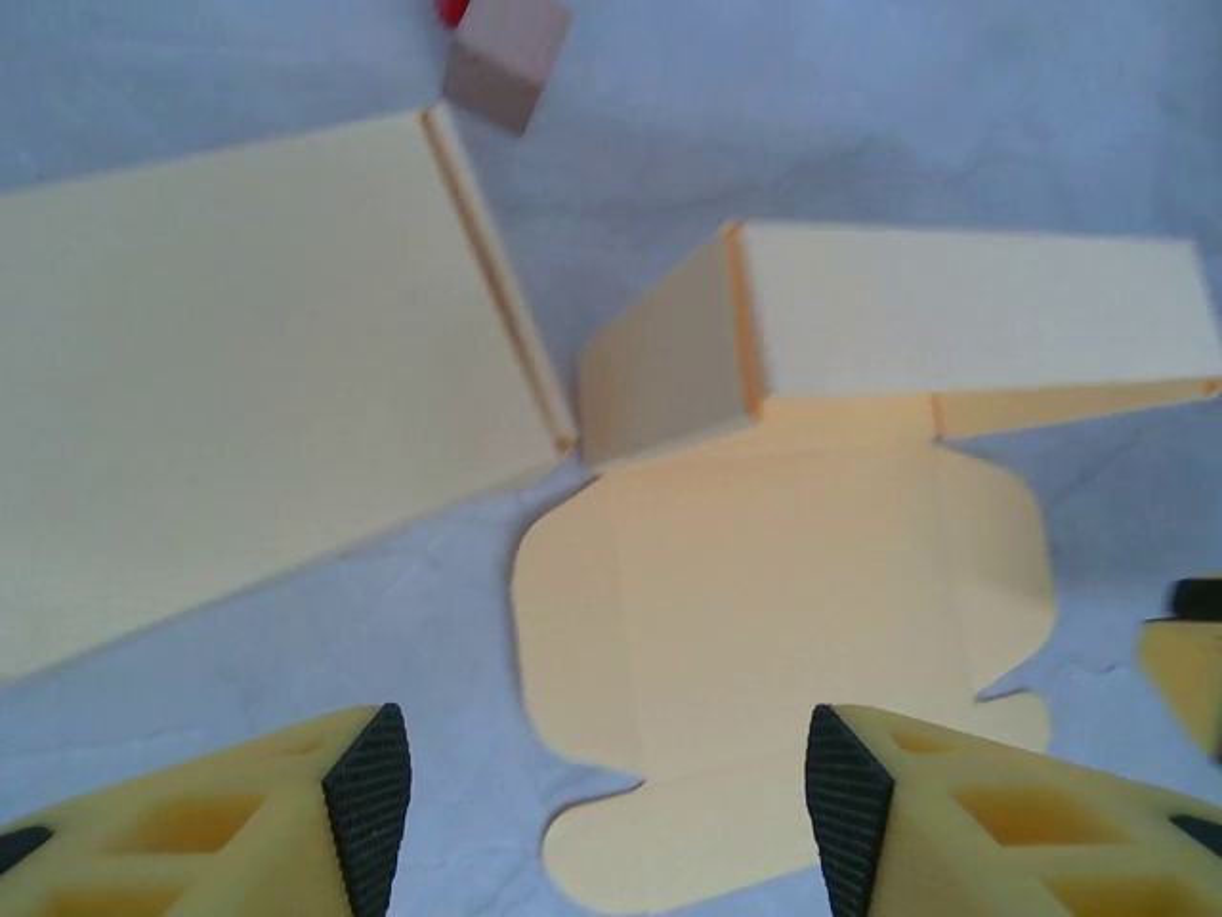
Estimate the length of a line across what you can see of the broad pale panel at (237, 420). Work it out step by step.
Physical size ≈ 10.2 cm
Endpoints: (140, 168), (293, 566)
Size in the image = √((293 − 140)² + (566 − 168)²) = 426 px
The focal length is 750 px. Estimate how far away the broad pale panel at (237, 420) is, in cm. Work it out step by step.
Distance = focal length × physical size / size in the image = 750 × 10.2 / 426 = 18.0 cm
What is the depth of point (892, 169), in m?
0.311
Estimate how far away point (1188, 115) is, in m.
0.381
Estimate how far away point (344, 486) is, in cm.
18.3
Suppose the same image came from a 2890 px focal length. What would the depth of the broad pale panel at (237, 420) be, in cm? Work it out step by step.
Distance = focal length × physical size / size in the image = 2890 × 10.2 / 426 = 69.2 cm
